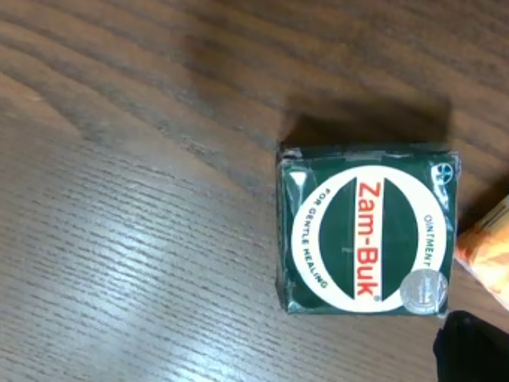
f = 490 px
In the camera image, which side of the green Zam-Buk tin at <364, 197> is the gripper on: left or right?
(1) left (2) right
1
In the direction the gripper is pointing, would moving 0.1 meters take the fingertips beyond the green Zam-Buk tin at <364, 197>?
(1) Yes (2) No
1
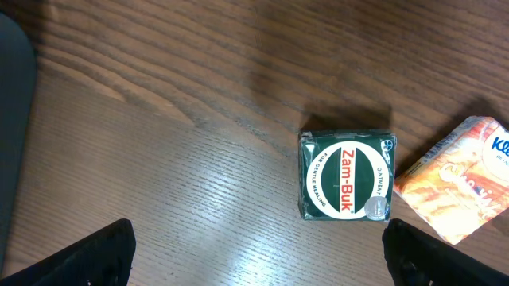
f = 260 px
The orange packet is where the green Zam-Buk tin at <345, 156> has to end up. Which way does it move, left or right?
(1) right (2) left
1
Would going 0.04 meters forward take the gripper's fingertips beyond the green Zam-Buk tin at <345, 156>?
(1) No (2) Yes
1
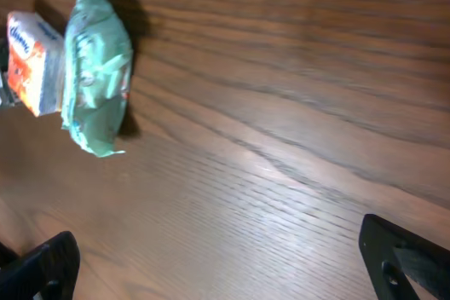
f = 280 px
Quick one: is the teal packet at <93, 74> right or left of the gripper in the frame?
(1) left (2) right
1
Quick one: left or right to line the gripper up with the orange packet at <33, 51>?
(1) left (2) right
1
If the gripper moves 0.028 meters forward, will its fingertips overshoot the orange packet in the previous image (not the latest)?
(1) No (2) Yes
1
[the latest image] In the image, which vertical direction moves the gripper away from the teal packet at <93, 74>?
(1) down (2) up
1
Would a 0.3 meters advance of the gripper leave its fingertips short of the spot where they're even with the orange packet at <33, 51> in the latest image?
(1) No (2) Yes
1
